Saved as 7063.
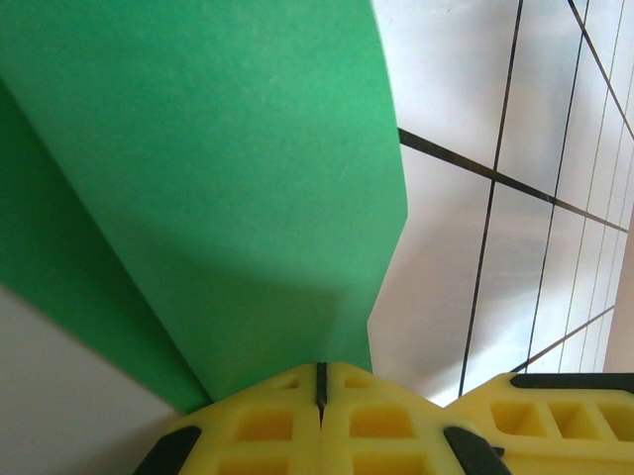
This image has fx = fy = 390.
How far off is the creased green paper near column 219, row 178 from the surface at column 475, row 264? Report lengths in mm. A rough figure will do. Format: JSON {"estimate_mm": 125}
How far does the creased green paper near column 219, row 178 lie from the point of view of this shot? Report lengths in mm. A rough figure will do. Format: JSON {"estimate_mm": 66}
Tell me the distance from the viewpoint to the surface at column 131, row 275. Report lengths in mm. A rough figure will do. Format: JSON {"estimate_mm": 59}
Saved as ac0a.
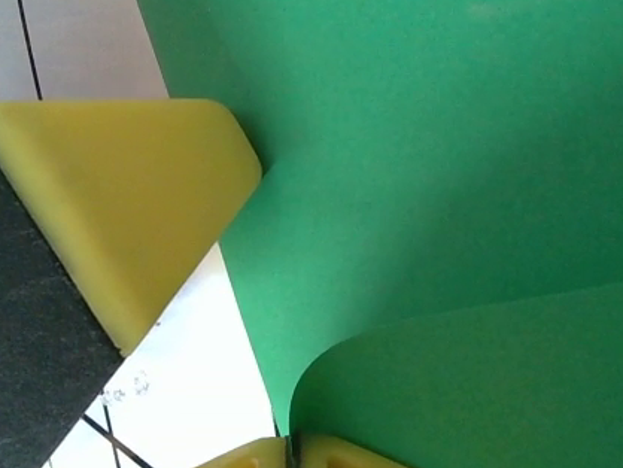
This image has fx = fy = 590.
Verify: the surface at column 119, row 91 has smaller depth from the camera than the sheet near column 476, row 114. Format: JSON {"estimate": false}
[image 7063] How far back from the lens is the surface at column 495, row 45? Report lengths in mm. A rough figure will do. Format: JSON {"estimate_mm": 144}
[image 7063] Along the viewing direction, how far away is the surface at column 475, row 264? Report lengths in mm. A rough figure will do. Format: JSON {"estimate_mm": 159}
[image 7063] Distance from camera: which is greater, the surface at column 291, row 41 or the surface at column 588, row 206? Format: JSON {"estimate": "surface at column 588, row 206"}
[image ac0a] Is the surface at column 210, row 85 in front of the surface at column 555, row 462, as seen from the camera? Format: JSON {"estimate": false}
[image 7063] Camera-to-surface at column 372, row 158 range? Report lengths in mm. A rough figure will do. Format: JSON {"estimate_mm": 99}
